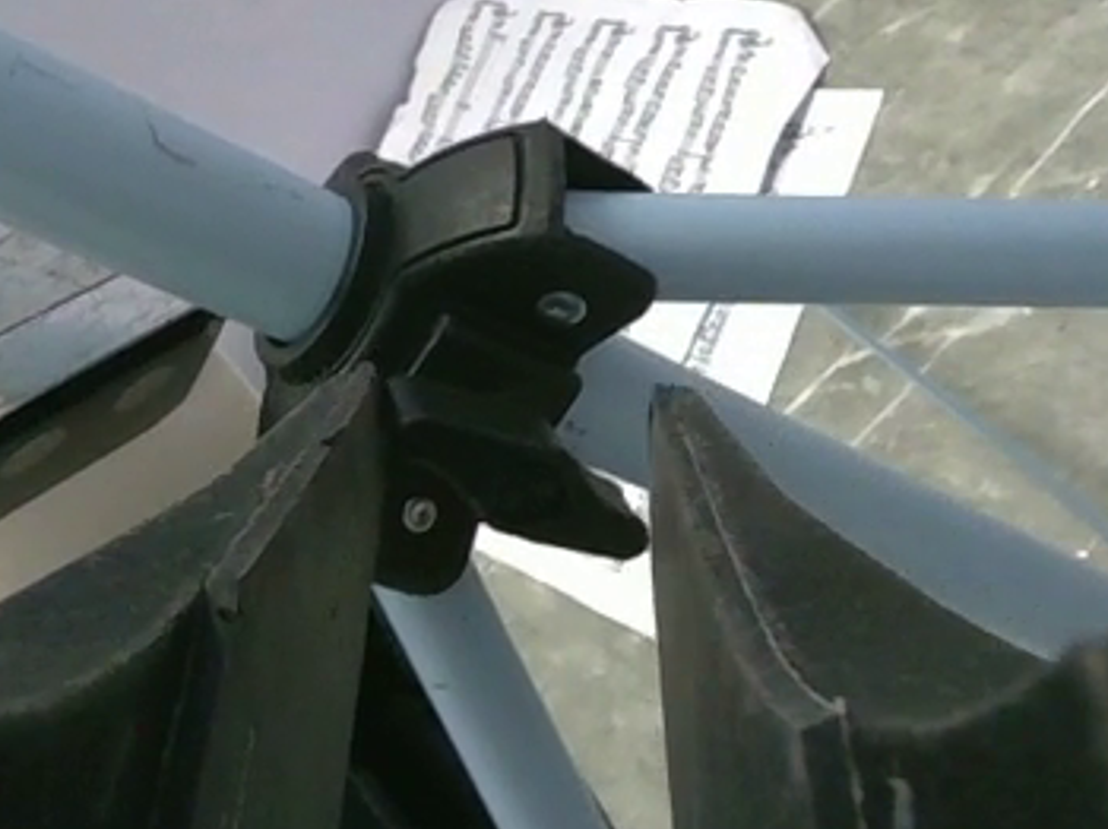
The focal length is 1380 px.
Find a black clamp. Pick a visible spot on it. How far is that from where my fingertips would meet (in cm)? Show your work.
Where the fingertips would meet: at (513, 410), depth: about 14.9 cm
Black clamp: at (479, 292), depth: about 15.2 cm
Ahead = object depth - fingertip depth = 15.2 - 14.9 = 0.3 cm
Right of the fingertips: about -0.4 cm
Down from the fingertips: about -1.3 cm
Straight-line distance = sqrt(ahead^2 + right^2 + down^2) = sqrt(0.3^2 + (-0.4)^2 + (-1.3)^2) = 1.4 cm
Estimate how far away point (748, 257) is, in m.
0.154
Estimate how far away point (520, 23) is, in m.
0.713
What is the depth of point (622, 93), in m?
0.622
